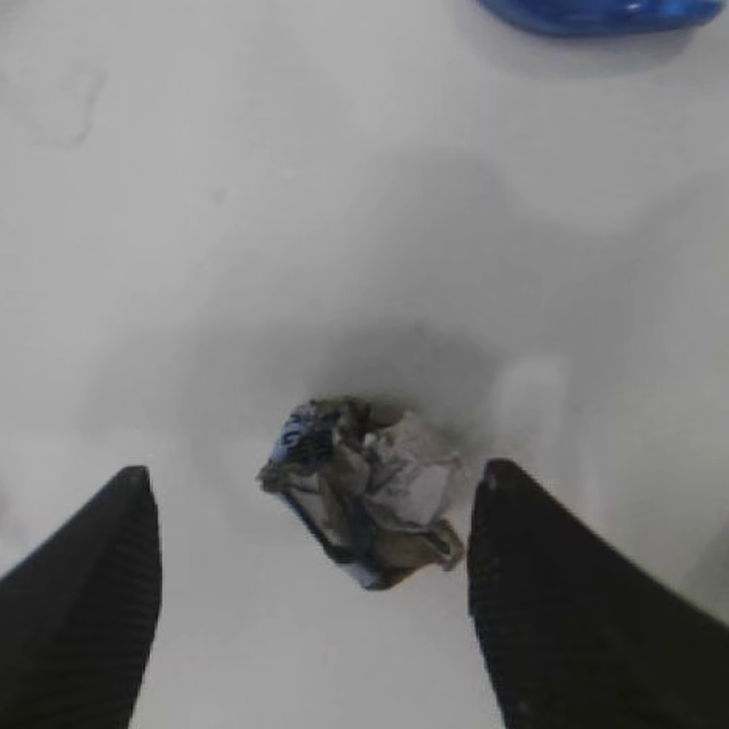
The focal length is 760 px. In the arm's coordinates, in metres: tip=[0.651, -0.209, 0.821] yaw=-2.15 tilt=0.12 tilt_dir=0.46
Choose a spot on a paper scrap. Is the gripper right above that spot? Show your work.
Paper scrap: pixel (366, 486)
Spot straight below the gripper: (314, 460)
Error right in the picture ~ 0.009 m
Error up in the picture ~ -0.005 m
Picture right, in the arm's axes = (cos(yaw), sin(yaw)) = (cos(-2.15), sin(-2.15)) = (-0.547, -0.837)
Picture up, in the arm's axes = (-sin(yaw), cos(yaw)) = (0.837, -0.547)
Move = error right * picture right + error up * picture up = 0.009 * (-0.547, -0.837) + (-0.005) * (0.837, -0.547) = (-0.009, -0.005) m
Goal = tip + move = (0.651, -0.209) + (-0.009, -0.005) = (0.642, -0.214) m
Distance to move = sqrt((-0.009)**2 + (-0.005)**2) = 0.010 m
Lined up (within 0.02 m)? 0.010 < 0.02, so yes
